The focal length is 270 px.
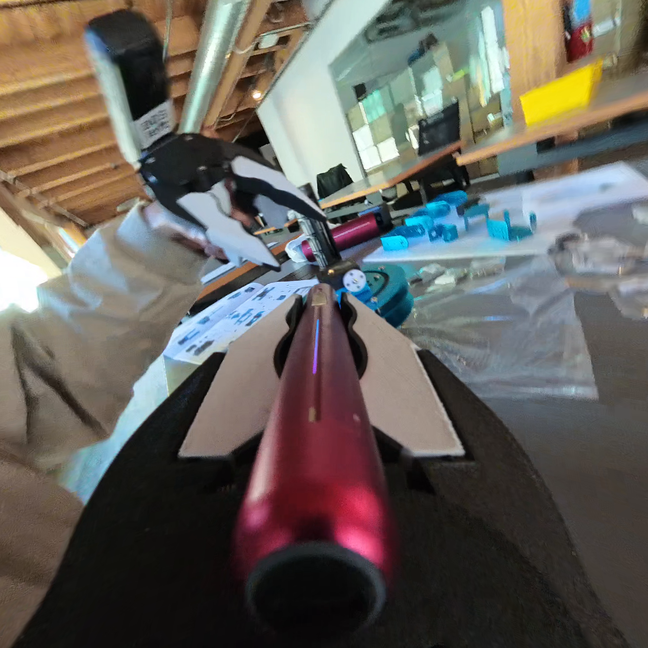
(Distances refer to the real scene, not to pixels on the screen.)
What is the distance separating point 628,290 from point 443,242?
0.896 feet

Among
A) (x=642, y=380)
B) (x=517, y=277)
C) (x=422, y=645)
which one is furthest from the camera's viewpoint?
(x=517, y=277)

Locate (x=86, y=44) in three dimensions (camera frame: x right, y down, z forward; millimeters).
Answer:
(-2815, -3315, 3223)

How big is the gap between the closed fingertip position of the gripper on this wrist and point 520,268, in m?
0.283

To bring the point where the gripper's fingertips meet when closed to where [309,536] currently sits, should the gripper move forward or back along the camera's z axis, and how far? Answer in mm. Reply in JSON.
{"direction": "back", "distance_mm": 114}

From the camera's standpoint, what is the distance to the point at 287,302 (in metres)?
0.123

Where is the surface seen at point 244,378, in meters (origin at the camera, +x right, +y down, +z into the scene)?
(-0.024, 0.017, 0.083)

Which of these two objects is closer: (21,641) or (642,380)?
(21,641)

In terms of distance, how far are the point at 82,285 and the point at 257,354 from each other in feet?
1.006

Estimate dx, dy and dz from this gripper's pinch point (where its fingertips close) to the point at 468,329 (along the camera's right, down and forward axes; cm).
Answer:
(14.0, 2.0, 11.0)

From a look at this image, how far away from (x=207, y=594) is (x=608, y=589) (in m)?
0.161

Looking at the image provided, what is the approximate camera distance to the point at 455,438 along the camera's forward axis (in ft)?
0.216

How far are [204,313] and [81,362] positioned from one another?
0.463 meters

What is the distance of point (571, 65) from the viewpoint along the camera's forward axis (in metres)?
1.772

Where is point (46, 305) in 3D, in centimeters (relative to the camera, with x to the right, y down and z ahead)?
(-29.1, -1.9, 28.5)

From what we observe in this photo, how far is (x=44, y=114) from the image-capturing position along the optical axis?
3920mm

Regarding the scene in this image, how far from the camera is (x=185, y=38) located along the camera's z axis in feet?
12.193

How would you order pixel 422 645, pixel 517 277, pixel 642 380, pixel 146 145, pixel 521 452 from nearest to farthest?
pixel 422 645 < pixel 521 452 < pixel 642 380 < pixel 146 145 < pixel 517 277

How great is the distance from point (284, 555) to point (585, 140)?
4.629ft

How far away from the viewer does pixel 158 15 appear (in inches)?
132.85

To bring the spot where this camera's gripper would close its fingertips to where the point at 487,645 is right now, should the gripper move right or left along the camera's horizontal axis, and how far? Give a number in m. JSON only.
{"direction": "right", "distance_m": 0.023}

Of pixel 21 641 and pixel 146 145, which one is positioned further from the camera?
pixel 146 145

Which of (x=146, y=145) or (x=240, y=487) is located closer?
(x=240, y=487)

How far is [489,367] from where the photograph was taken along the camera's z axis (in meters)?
0.217

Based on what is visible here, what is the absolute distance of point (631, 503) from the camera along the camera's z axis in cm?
12.5

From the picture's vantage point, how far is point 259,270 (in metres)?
1.275

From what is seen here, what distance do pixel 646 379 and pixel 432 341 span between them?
0.137 metres
